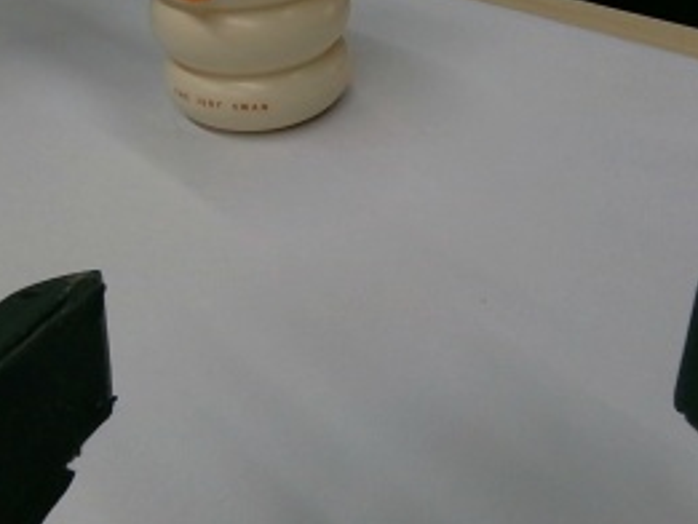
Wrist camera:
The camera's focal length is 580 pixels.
What's the z-distance of the surface at [394, 116] from the camera in millimetres?
Answer: 311
Does the camera see the surface at [603, 266] from a shorter distance than the surface at [367, 22]? (yes/no)
Answer: yes
What's the camera-distance offset of the surface at [472, 116] beyond the holder at [252, 36] in millimetres?
Answer: 48
